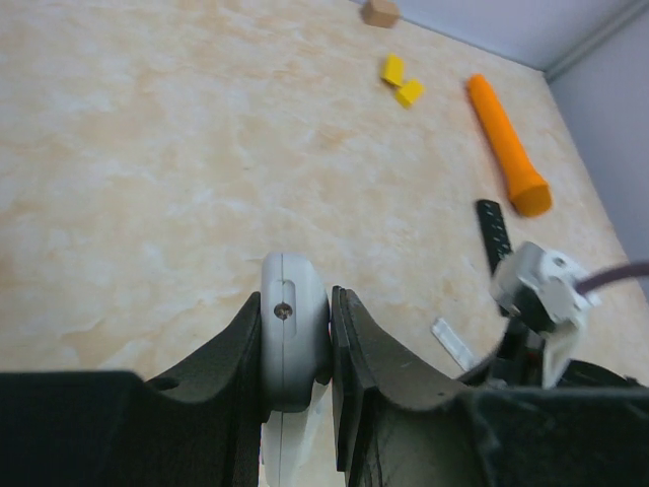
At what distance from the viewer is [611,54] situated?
807mm

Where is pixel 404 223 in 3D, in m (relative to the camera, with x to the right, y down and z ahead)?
(0.087, -0.022, 0.490)

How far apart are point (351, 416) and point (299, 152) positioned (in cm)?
37.9

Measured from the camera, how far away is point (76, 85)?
14.04 inches

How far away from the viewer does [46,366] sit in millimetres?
270

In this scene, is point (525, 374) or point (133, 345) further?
point (133, 345)

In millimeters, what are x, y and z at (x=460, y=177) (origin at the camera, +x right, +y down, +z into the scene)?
(177, -87, 580)

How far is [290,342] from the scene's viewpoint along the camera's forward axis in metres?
0.117

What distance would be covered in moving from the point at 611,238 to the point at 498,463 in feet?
2.691

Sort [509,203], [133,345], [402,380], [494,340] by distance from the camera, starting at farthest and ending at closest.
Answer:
[509,203]
[494,340]
[133,345]
[402,380]

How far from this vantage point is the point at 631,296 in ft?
2.222

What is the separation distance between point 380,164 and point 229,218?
20.7cm

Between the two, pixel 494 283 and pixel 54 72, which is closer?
pixel 494 283

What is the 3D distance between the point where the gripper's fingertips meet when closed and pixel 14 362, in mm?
225

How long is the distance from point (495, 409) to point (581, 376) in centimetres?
28.1

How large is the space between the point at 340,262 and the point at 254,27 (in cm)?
29.1

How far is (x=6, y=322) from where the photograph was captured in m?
0.268

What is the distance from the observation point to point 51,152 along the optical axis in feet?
1.065

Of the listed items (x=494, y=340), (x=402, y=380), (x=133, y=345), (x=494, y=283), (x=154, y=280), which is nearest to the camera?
(x=402, y=380)

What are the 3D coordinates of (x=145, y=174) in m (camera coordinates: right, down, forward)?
(-0.149, -0.058, 0.357)

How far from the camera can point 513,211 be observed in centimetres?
60.9

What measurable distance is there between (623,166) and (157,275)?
0.807m

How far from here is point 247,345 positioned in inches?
3.93

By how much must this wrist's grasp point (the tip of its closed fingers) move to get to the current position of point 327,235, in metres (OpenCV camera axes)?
(0.009, -0.027, 0.279)

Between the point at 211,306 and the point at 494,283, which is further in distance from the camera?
the point at 211,306

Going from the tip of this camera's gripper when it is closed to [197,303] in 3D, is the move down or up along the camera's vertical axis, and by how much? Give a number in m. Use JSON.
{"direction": "down", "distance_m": 0.027}

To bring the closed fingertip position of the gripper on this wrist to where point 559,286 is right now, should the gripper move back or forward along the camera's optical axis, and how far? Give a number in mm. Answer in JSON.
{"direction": "forward", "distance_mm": 87}
